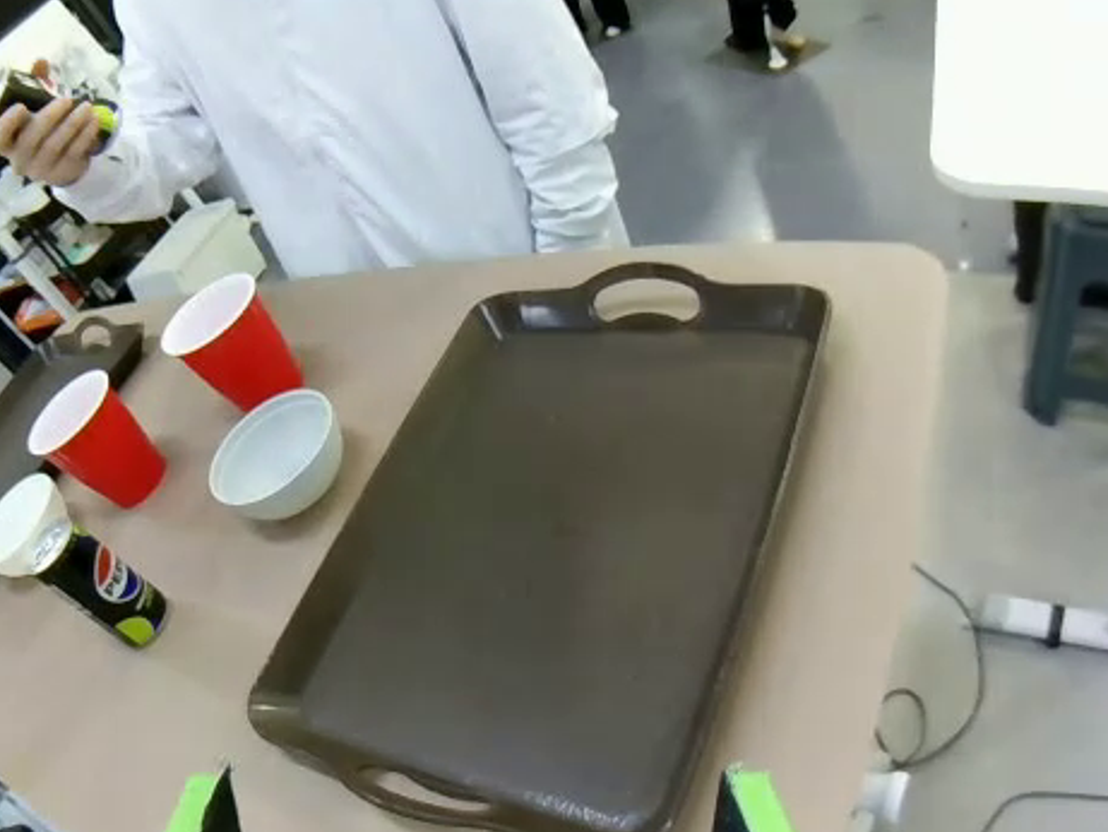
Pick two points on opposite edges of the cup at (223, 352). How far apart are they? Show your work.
Real span ≈ 8.0 cm
Opposite edges: (192, 369), (275, 325)
Span in pixels = √((275 - 192)² + (369 - 325)²) = 94 px
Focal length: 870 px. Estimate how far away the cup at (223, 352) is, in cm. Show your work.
Distance = focal length × real span / span in pixels = 870 × 8.0 / 94 = 74.0 cm
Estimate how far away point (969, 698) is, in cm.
115.1
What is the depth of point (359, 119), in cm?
77.6
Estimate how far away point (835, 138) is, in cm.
210.2
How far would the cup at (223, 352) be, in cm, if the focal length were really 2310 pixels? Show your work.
Distance = focal length × real span / span in pixels = 2310 × 8.0 / 94 = 196.6 cm
